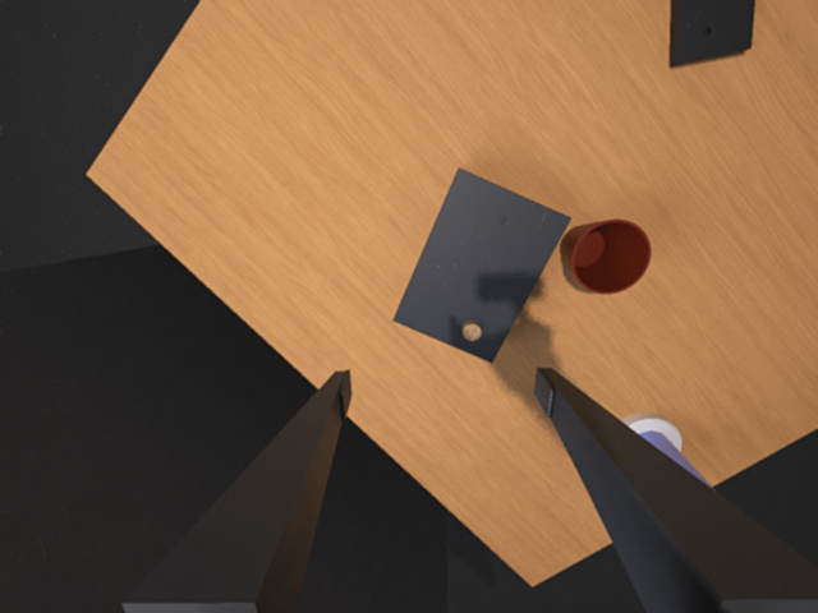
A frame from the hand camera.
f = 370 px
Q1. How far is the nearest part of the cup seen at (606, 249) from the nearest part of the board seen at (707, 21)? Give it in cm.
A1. 18cm

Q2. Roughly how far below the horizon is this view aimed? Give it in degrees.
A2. 72 deg

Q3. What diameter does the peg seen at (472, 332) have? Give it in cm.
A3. 2cm

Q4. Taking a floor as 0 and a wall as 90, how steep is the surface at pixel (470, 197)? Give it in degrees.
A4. 0 deg

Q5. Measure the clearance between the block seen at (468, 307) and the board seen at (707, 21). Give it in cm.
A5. 19cm

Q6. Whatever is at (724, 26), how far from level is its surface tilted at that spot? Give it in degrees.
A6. 0 deg

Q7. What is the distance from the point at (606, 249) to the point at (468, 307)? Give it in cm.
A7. 19cm

